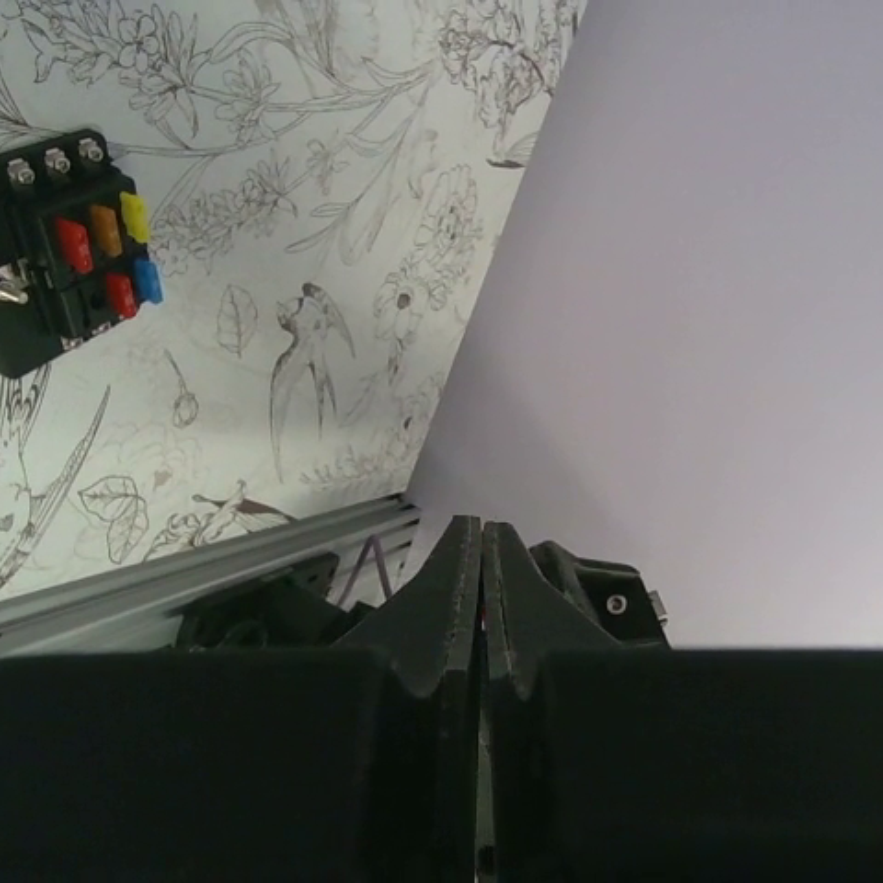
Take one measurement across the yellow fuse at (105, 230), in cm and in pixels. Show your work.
True size ≈ 1.8 cm
Endpoints: (100, 207), (111, 255)
Size in pixels = √((111 − 100)² + (255 − 207)²) = 49 px
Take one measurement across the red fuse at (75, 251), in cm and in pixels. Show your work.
True size ≈ 1.9 cm
Endpoints: (69, 219), (79, 271)
Size in pixels = √((79 − 69)² + (271 − 219)²) = 53 px
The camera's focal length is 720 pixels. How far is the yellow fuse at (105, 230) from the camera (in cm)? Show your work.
Distance = focal length × true size ÷ size in pixels = 720 × 1.8 ÷ 49 = 26.4 cm
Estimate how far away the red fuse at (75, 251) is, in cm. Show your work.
Distance = focal length × true size ÷ size in pixels = 720 × 1.9 ÷ 53 = 25.8 cm
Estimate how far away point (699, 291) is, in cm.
70.9
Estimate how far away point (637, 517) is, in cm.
74.5
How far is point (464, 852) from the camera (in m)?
0.08
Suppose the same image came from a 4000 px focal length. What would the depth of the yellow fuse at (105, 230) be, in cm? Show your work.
Distance = focal length × true size ÷ size in pixels = 4000 × 1.8 ÷ 49 = 146.9 cm
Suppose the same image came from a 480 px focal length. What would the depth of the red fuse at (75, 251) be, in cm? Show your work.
Distance = focal length × true size ÷ size in pixels = 480 × 1.9 ÷ 53 = 17.2 cm
